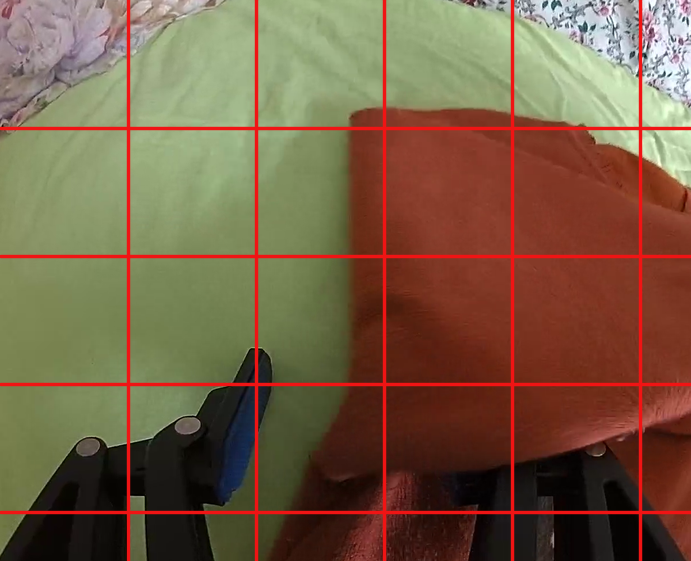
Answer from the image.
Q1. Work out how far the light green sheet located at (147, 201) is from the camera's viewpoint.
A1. 17.4cm

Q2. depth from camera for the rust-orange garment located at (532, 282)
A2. 12.7cm

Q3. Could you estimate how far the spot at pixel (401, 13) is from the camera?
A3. 30.4cm

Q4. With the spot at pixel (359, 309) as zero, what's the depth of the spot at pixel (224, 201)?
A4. 4.8cm

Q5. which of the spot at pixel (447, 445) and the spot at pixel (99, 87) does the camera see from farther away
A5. The spot at pixel (99, 87)

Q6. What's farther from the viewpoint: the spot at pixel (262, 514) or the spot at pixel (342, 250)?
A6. The spot at pixel (342, 250)

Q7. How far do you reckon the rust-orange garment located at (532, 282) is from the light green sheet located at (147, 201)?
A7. 19.6cm

